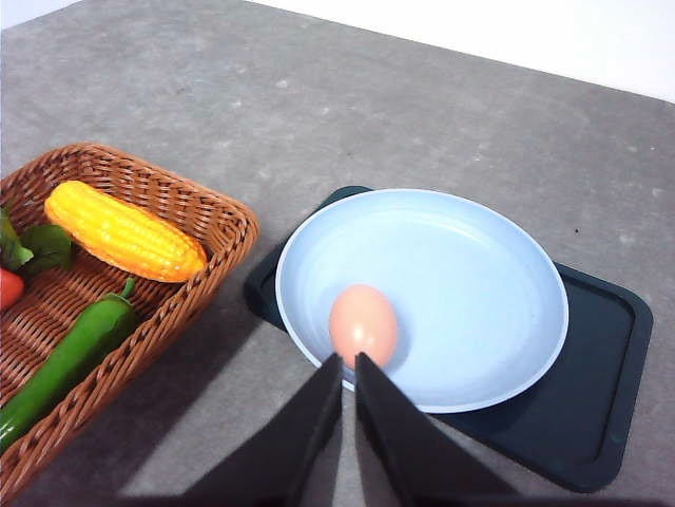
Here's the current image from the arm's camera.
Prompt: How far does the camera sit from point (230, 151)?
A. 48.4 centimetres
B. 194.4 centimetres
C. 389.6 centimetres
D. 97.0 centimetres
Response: A. 48.4 centimetres

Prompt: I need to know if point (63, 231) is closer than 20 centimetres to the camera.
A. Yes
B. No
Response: B. No

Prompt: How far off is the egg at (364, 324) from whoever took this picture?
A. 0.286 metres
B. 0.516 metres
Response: A. 0.286 metres

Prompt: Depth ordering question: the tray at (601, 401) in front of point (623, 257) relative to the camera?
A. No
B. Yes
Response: B. Yes

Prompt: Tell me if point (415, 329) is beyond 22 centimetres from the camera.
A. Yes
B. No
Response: A. Yes

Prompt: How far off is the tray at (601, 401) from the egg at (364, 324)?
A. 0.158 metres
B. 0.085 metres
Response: A. 0.158 metres

